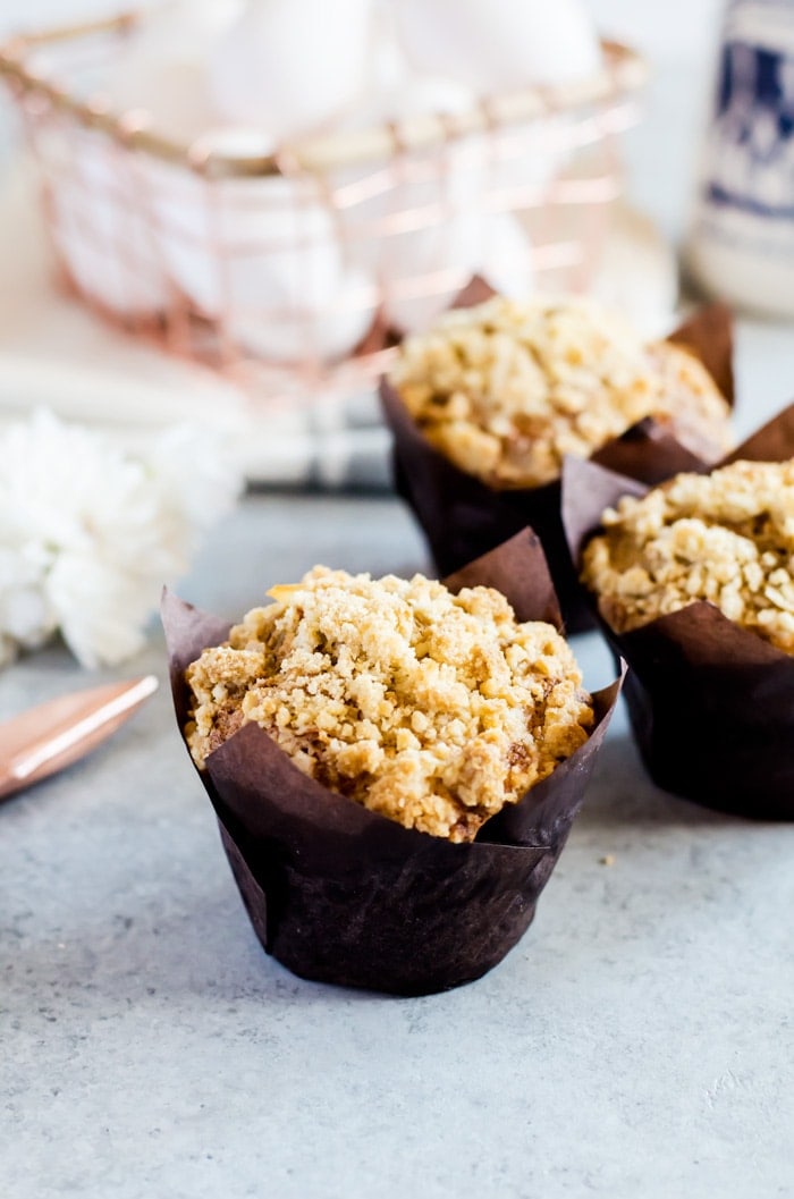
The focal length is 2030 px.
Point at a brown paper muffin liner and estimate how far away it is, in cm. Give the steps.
Position in the image: (374, 861)
Edges: (216, 811), (550, 868)
Size in the image = sqrt((550 - 216)^2 + (868 - 811)^2) = 339 px
Actual size ≈ 5.5 cm
Depth = focal length * actual size / size in the image = 2030 * 5.5 / 339 = 32.9 cm
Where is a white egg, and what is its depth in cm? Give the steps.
Position in the image: (263, 261)
Edges: (150, 175), (359, 338)
Size in the image = sqrt((359 - 150)^2 + (338 - 175)^2) = 265 px
Actual size ≈ 6.3 cm
Depth = focal length * actual size / size in the image = 2030 * 6.3 / 265 = 48.3 cm
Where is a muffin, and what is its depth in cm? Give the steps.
Position in the image: (390, 765)
Edges: (361, 574), (422, 991)
Size in the image = sqrt((422 - 361)^2 + (991 - 574)^2) = 421 px
Actual size ≈ 6.9 cm
Depth = focal length * actual size / size in the image = 2030 * 6.9 / 421 = 33.3 cm
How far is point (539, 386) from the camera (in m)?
0.418
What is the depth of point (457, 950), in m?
0.339
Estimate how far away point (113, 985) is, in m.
0.347
